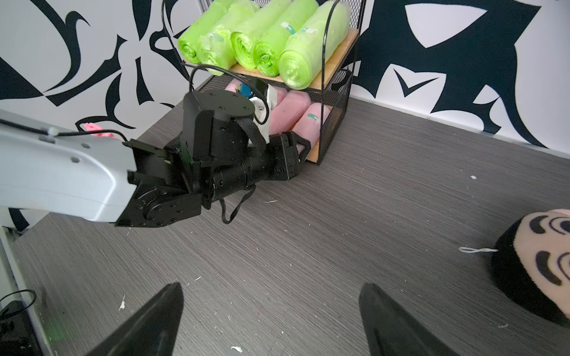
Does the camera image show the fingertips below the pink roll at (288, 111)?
yes
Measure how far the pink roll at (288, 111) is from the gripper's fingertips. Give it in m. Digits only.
0.372
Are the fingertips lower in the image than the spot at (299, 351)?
no
